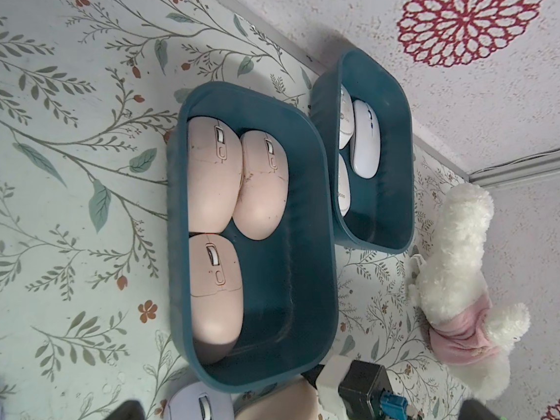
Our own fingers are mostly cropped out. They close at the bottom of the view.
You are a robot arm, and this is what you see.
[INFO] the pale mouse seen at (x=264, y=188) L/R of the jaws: Left
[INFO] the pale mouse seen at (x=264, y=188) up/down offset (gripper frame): Down by 3 centimeters
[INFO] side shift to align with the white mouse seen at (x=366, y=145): Right by 9 centimeters
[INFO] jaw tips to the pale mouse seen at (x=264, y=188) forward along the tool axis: 27 centimeters
